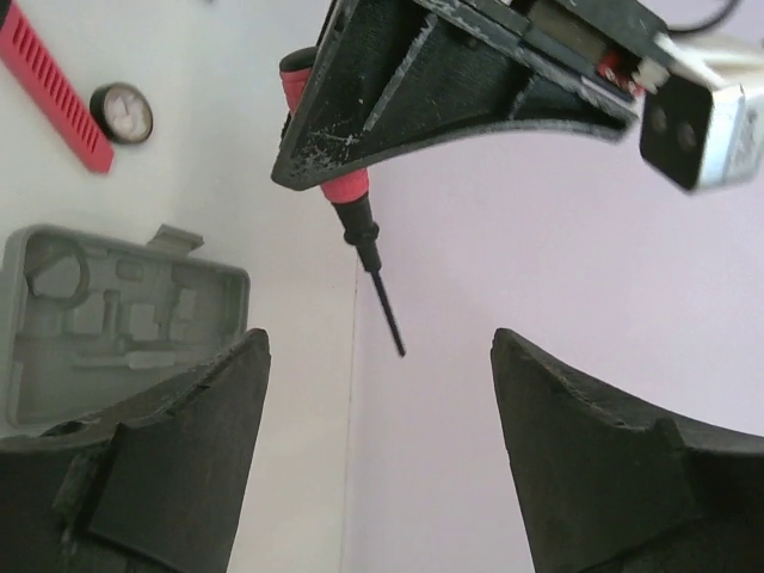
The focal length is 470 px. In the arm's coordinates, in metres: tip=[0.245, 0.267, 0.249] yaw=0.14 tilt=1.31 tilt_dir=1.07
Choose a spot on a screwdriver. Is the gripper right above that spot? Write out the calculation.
Screwdriver: at (346, 191)
Where the gripper would land: left of the image
Gap right in the image ≈ 0.027 m
Gap up in the image ≈ 0.054 m
Image right, in the arm's axes = (cos(yaw), sin(yaw)) = (cos(0.14), sin(0.14)) = (0.990, 0.140)
Image up, in the arm's axes = (-sin(yaw), cos(yaw)) = (-0.140, 0.990)
Move = gap right * image right + gap up * image up = 0.027 * (0.990, 0.140) + 0.054 * (-0.140, 0.990) = (0.019, 0.057) m
Target = tip + move = (0.245, 0.267) + (0.019, 0.057) = (0.264, 0.324) m
Length of the move = sqrt(0.019^2 + 0.057^2) = 0.060 m
Lined up (within 0.02 m)? 0.060 >= 0.02, so no
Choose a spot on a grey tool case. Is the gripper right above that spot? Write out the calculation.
Grey tool case: at (104, 316)
Where the gripper would land: left of the image
Gap right in the image ≈ 0.079 m
Gap up in the image ≈ -0.007 m
Image right, in the arm's axes = (cos(yaw), sin(yaw)) = (cos(0.14), sin(0.14)) = (0.990, 0.140)
Image up, in the arm's axes = (-sin(yaw), cos(yaw)) = (-0.140, 0.990)
Move = gap right * image right + gap up * image up = 0.079 * (0.990, 0.140) + (-0.007) * (-0.140, 0.990) = (0.079, 0.004) m
Target = tip + move = (0.245, 0.267) + (0.079, 0.004) = (0.324, 0.271) m
Length of the move = sqrt(0.079^2 + 0.004^2) = 0.079 m
Lined up (within 0.02 m)? 0.079 >= 0.02, so no
